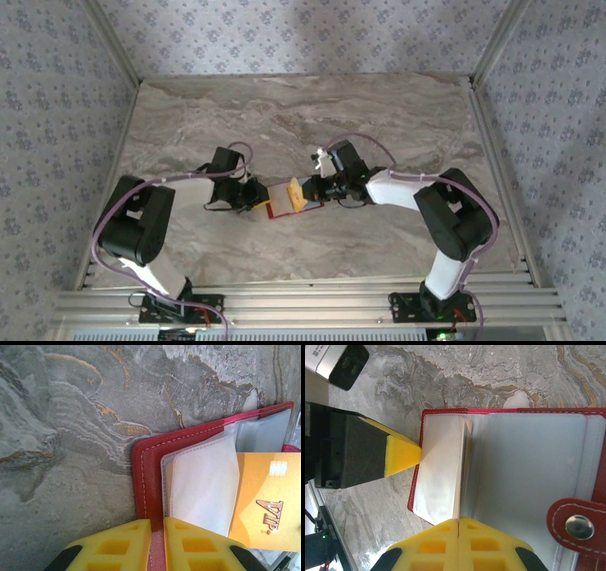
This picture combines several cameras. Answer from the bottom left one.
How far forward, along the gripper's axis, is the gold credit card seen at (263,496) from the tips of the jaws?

0.030 m or so.

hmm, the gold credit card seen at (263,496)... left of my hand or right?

Right.

